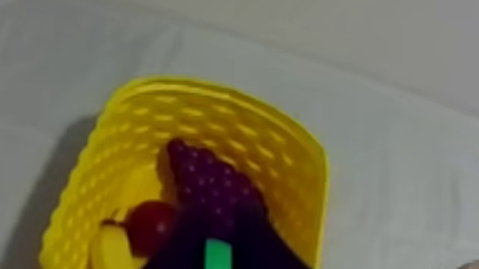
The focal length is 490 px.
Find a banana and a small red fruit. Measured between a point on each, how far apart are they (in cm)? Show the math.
Banana: at (109, 260), depth: about 39.1 cm
Small red fruit: at (149, 226), depth: about 41.3 cm
Difference in the image plane: about 4.1 cm
Depth difference = 41.3 - 39.1 = 2.2 cm
Straight-line distance = sqrt(difference in the image plane^2 + depth difference^2) = sqrt(4.1^2 + 2.2^2) = 4.7 cm
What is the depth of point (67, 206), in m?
0.35
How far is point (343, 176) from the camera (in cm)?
53.6
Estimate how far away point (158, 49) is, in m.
0.61
